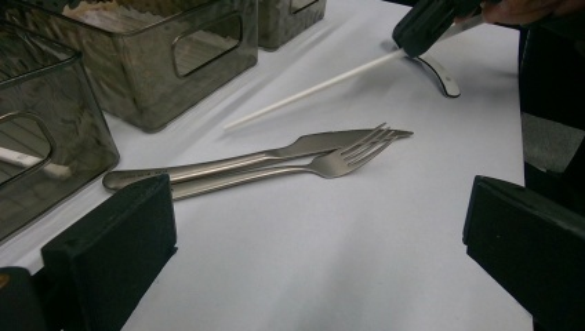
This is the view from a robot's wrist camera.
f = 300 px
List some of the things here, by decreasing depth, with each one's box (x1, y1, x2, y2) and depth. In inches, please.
transparent gray plastic bin: [258, 0, 326, 51]; 12.8 in
silver table knife: [102, 130, 413, 190]; 9.0 in
silver metal fork: [171, 124, 397, 200]; 8.6 in
transparent gray plastic bin: [4, 0, 258, 132]; 7.7 in
transparent gray plastic bin: [0, 22, 119, 243]; 6.3 in

